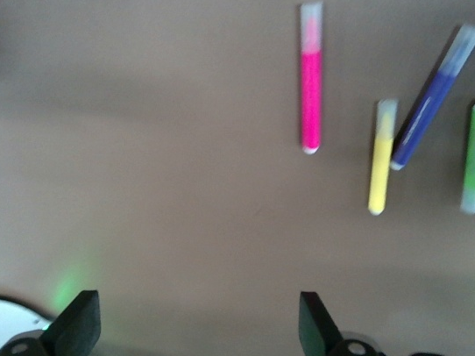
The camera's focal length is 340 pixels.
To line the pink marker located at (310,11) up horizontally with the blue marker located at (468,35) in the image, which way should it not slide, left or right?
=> left
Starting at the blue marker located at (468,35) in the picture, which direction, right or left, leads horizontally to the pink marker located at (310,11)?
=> left
